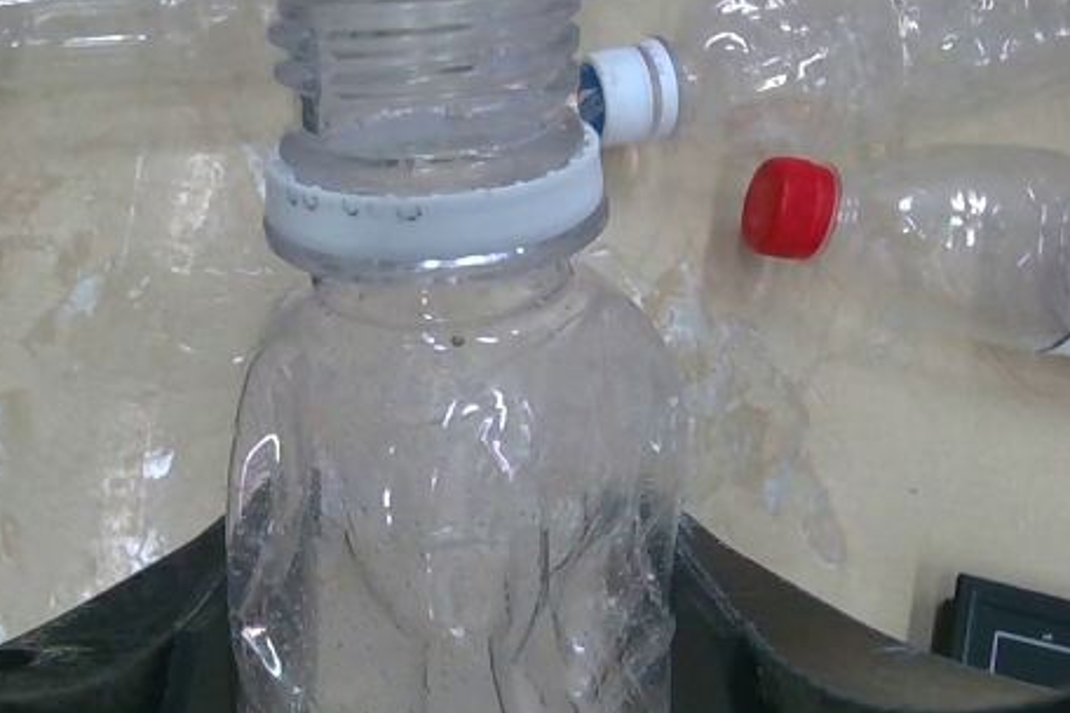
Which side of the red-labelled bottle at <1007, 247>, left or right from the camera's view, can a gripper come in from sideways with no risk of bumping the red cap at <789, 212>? Right.
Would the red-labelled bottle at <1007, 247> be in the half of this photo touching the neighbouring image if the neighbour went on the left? No.
